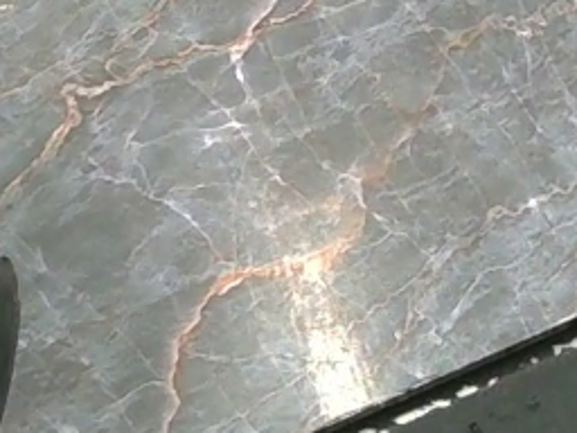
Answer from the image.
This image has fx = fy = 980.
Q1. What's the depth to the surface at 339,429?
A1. 11.1 in

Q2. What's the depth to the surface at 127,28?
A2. 10.6 in

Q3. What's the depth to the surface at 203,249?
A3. 10.7 in

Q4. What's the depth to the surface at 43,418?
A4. 10.2 in

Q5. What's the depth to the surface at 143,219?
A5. 10.6 in

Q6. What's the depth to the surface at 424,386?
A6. 11.5 in

